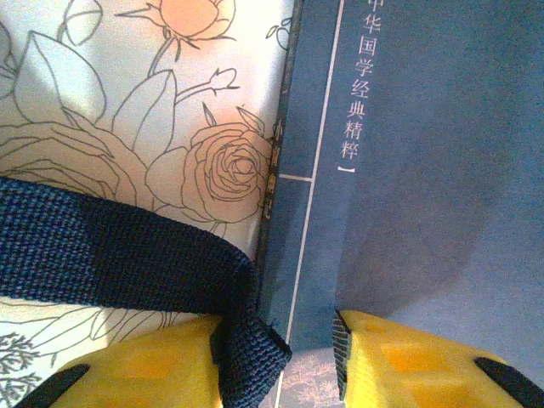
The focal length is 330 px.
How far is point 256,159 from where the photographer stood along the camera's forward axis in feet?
0.290

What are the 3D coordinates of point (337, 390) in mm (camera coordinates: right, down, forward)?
(19, 57, 101)

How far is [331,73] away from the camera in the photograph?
8.3 cm

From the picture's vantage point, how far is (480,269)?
11.1 centimetres

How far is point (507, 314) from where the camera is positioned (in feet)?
0.381

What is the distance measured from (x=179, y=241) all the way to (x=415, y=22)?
0.290 feet

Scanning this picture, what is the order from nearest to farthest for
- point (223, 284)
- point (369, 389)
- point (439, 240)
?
1. point (369, 389)
2. point (223, 284)
3. point (439, 240)

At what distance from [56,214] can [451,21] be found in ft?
0.380

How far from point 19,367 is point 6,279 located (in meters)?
0.020

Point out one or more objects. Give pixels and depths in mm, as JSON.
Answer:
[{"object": "strap", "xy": [110, 246], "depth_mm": 70}]

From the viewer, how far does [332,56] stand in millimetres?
83

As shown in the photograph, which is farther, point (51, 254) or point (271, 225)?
point (271, 225)

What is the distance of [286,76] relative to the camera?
8.5 centimetres

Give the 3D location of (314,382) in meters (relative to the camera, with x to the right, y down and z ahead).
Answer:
(0.012, 0.053, 0.098)

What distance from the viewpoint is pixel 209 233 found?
8.4 cm

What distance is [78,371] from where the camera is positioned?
6.2 centimetres

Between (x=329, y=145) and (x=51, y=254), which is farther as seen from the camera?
(x=329, y=145)

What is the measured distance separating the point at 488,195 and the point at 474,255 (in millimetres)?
20
